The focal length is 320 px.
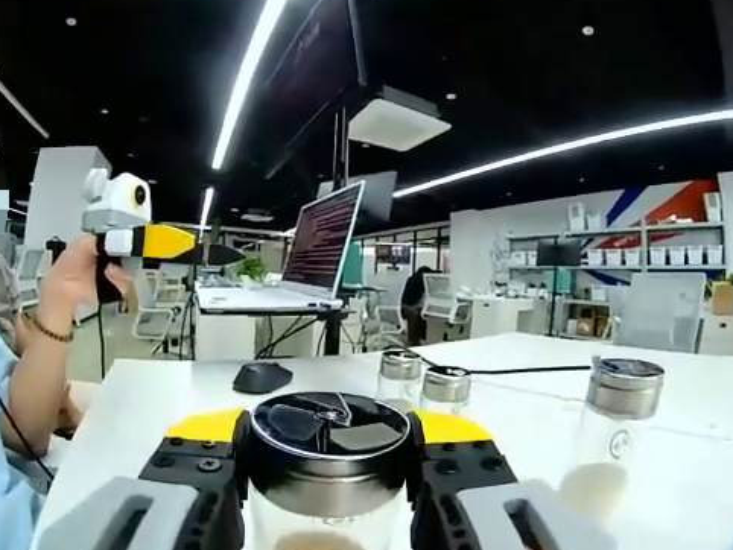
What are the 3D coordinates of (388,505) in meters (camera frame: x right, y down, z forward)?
(0.010, 0.076, 0.087)

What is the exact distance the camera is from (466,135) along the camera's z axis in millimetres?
3649

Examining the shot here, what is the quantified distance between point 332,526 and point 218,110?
3.96 metres

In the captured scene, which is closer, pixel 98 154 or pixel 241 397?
pixel 241 397

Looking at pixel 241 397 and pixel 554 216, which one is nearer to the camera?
pixel 241 397

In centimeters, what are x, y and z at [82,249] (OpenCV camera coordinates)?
(-29.1, -2.5, 23.6)

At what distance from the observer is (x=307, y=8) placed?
173.8cm

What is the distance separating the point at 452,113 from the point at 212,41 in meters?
2.55

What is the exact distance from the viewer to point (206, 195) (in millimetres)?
5224

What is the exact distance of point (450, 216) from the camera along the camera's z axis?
20.224ft

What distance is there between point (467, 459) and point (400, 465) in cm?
2.3

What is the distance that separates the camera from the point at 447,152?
162.95 inches

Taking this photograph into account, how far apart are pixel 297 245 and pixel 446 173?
4133mm

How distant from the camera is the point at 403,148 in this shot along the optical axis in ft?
11.86

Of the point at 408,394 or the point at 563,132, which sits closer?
the point at 408,394

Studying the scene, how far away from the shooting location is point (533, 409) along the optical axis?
1.235ft

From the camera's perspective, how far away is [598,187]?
13.264ft

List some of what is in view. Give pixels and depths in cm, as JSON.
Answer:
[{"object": "upright bottle", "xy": [318, 512], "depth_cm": 7.7}]
